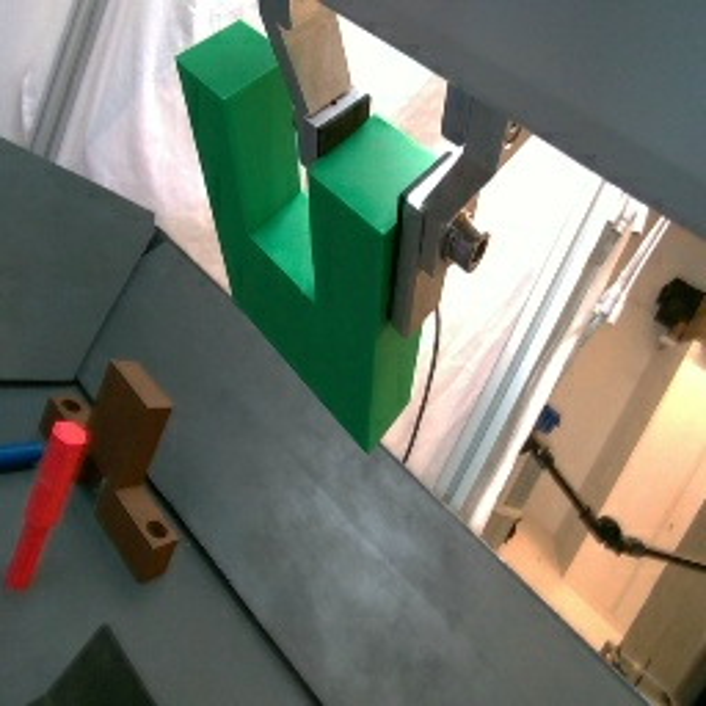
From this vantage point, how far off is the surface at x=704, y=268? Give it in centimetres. Approximately 443.9 centimetres.
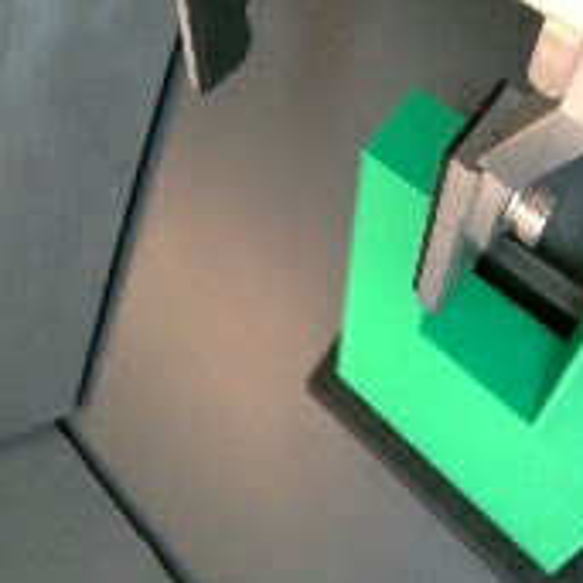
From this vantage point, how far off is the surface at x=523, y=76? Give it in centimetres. Approximately 21.6 centimetres.
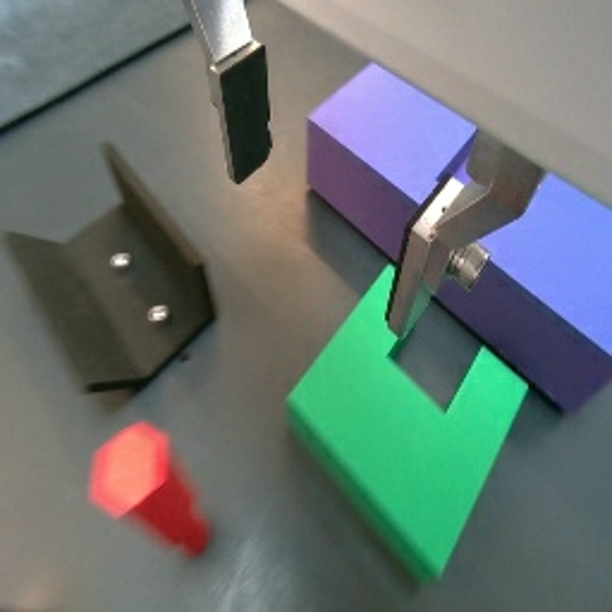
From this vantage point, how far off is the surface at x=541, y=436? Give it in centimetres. Approximately 23.2 centimetres.
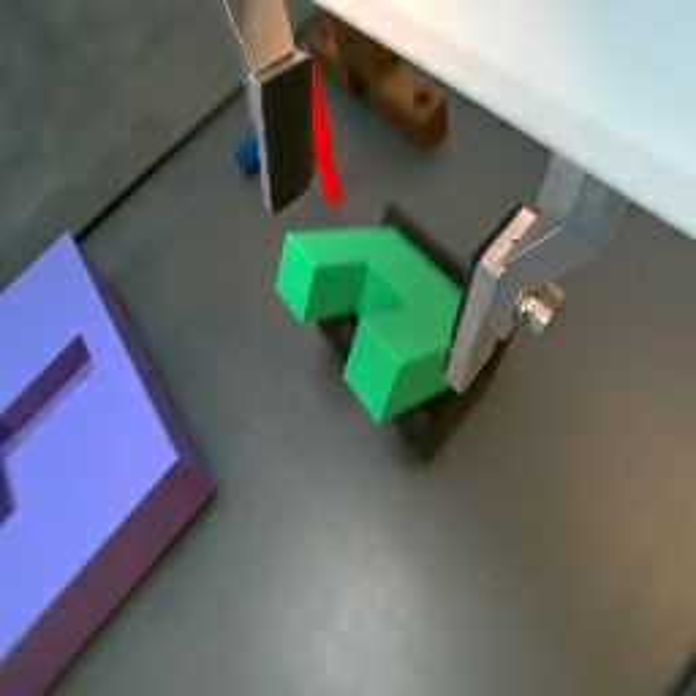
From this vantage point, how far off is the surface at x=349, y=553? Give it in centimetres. Approximately 27.0 centimetres.
